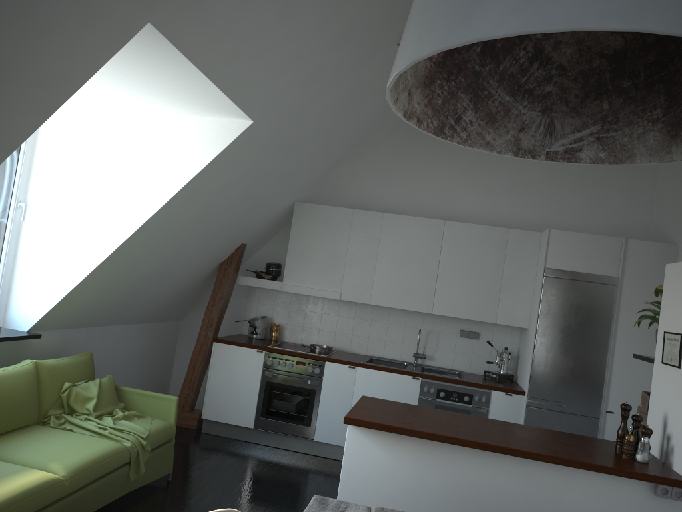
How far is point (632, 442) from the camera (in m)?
3.09
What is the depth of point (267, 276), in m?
6.14
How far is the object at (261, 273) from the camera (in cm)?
621.6
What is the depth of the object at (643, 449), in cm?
306.3
